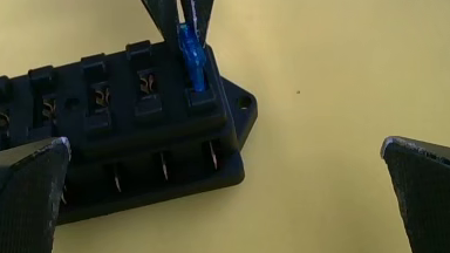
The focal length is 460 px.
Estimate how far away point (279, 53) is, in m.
0.17
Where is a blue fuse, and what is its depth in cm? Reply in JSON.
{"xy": [191, 49], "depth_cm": 13.1}
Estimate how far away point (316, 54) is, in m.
0.17
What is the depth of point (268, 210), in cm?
14.0
